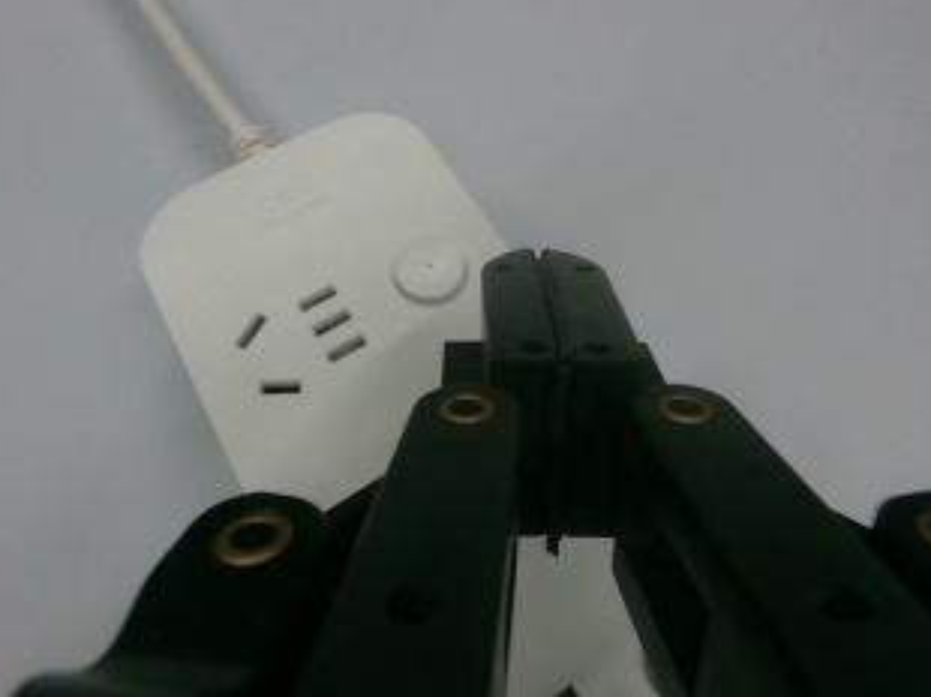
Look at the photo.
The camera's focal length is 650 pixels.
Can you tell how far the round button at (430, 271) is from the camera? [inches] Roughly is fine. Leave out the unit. 5
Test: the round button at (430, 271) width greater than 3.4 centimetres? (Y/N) N.
